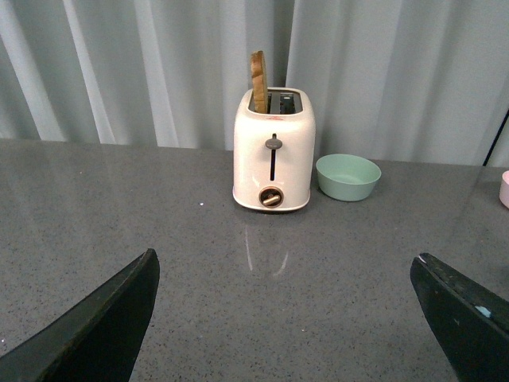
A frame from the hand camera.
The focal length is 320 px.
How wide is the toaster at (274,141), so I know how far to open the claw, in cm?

12.2 cm.

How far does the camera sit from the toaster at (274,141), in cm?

45.0 cm.

